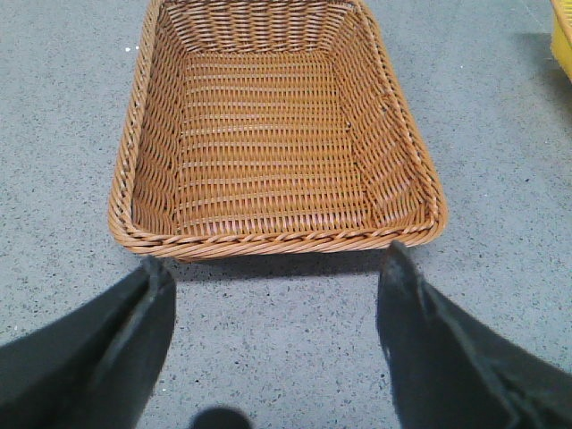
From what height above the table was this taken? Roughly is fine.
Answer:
approx. 0.32 meters
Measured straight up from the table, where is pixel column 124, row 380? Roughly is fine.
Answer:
approx. 0.23 meters
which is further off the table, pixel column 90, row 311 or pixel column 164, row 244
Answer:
pixel column 90, row 311
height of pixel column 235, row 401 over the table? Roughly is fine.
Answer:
approx. 0.00 meters
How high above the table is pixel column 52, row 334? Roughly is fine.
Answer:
approx. 0.24 meters
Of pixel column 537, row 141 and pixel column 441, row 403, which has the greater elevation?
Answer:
pixel column 441, row 403
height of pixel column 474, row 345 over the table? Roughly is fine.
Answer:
approx. 0.24 meters
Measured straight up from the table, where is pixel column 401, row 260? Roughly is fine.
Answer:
approx. 0.23 meters
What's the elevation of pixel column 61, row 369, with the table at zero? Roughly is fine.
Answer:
approx. 0.25 meters
